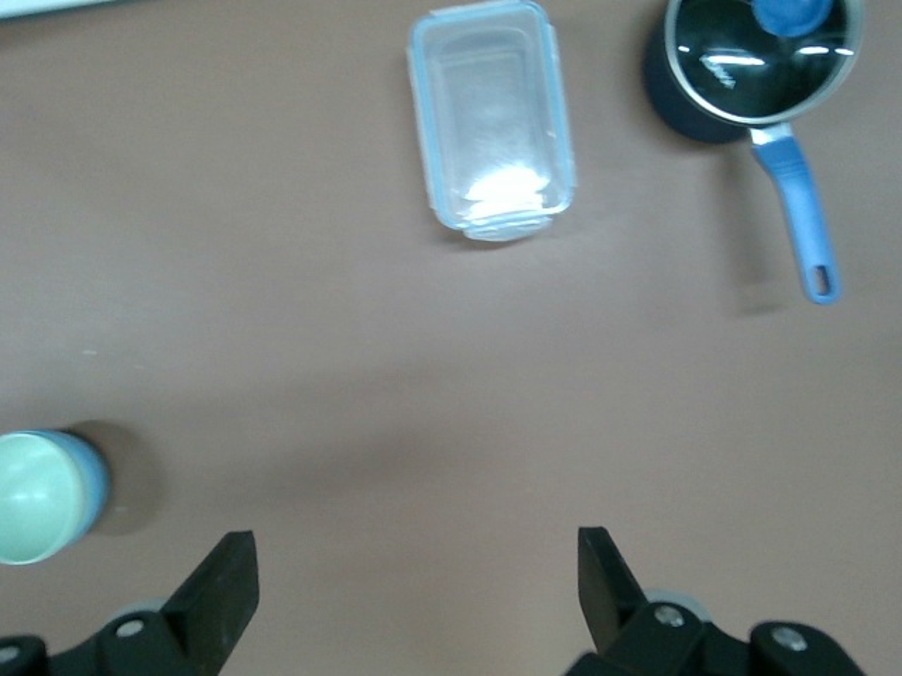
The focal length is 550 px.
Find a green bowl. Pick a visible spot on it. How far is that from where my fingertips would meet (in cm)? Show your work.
Where the fingertips would meet: at (418, 538), depth ≈ 16.4 cm
Green bowl: at (31, 496), depth ≈ 61.3 cm
Forward = object depth − fingertip depth = 61.3 − 16.4 = 44.9 cm
Right of the fingertips ≈ -46.9 cm
Down from the fingertips ≈ 11.8 cm
Distance = √(forward² + right² + down²) = √(44.9² + (-46.9)² + 11.8²) = 66.0 cm
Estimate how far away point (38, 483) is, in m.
0.614
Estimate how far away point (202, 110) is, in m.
0.588
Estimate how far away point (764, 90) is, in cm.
49.9
